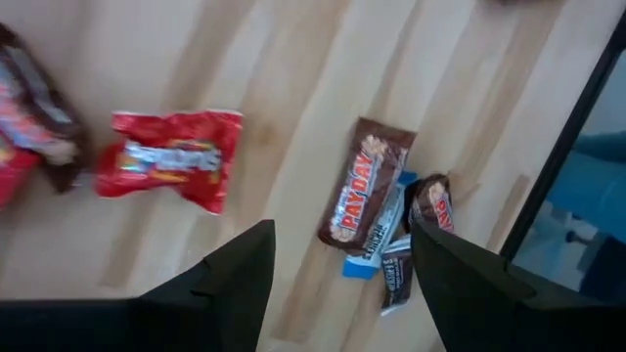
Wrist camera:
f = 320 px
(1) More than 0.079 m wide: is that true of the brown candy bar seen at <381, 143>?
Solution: No
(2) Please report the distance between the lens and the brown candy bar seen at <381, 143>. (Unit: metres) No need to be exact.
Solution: 0.23 m
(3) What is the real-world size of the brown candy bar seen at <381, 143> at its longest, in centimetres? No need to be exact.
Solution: 10 cm
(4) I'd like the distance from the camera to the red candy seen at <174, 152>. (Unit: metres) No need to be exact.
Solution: 0.19 m
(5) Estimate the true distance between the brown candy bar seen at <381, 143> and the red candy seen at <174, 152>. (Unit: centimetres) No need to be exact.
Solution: 14 cm
